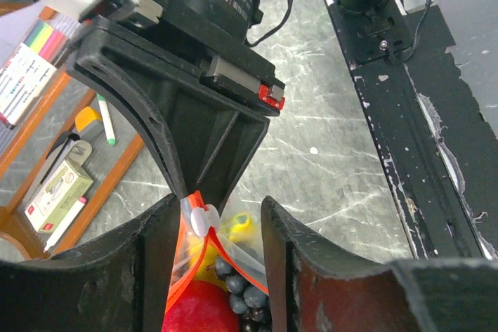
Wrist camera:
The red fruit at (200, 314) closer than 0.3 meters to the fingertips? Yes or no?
Yes

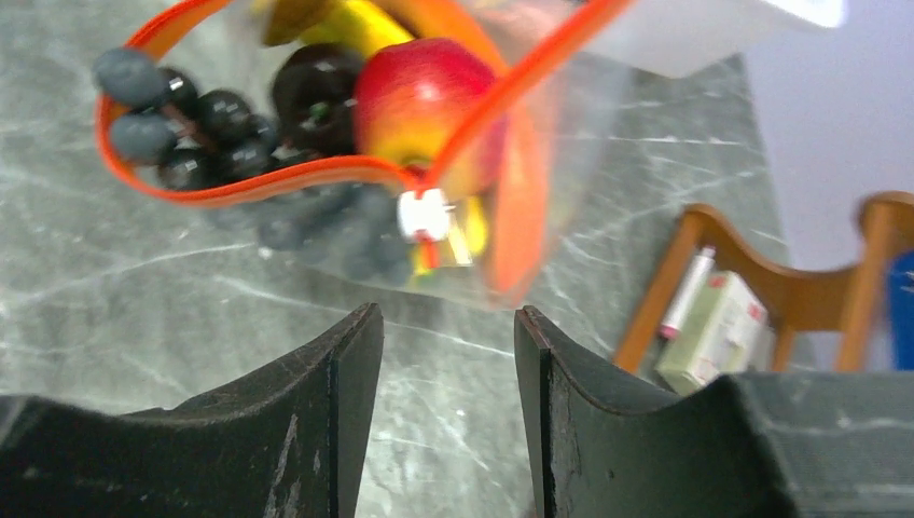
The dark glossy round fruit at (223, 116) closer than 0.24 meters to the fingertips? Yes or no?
Yes

